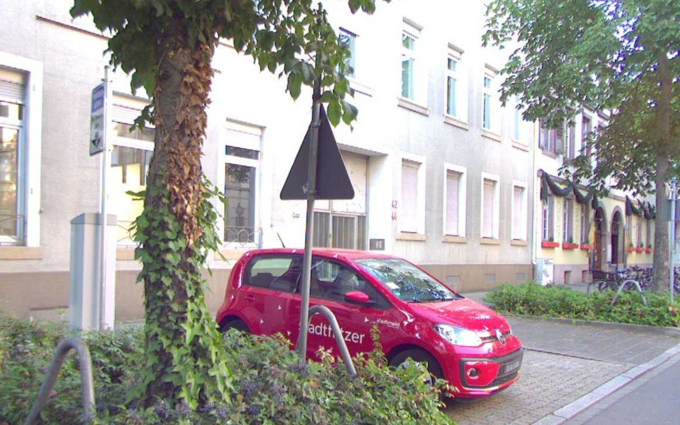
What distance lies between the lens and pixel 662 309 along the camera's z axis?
39.4 feet

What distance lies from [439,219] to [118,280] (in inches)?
412

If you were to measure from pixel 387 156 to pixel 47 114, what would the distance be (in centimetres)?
905

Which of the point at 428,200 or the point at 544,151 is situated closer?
the point at 428,200

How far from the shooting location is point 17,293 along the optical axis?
787cm

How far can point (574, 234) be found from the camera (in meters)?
26.3

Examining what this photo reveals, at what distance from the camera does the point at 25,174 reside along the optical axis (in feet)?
27.1

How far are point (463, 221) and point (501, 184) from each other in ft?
9.45

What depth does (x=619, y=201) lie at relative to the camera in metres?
32.4

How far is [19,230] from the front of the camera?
8181mm

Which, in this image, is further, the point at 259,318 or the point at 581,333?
the point at 581,333

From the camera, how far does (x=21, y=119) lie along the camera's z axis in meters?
8.26

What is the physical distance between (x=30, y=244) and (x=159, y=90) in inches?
238

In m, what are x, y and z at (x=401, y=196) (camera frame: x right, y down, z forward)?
(1.61, -0.39, 15.82)

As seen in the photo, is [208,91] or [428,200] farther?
[428,200]

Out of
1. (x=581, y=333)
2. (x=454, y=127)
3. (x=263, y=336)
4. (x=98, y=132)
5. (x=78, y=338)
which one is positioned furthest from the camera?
(x=454, y=127)

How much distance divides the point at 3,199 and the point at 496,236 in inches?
628

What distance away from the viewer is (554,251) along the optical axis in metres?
24.8

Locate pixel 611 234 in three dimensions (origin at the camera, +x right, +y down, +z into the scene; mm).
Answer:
(13751, 1170, 31390)

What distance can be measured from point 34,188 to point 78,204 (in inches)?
1128

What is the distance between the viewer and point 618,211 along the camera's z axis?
3389 centimetres

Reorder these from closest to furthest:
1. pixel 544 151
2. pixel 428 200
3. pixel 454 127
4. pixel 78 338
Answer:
pixel 78 338 < pixel 428 200 < pixel 454 127 < pixel 544 151

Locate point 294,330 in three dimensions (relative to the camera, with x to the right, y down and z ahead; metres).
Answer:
(-0.51, 1.26, 6.40)
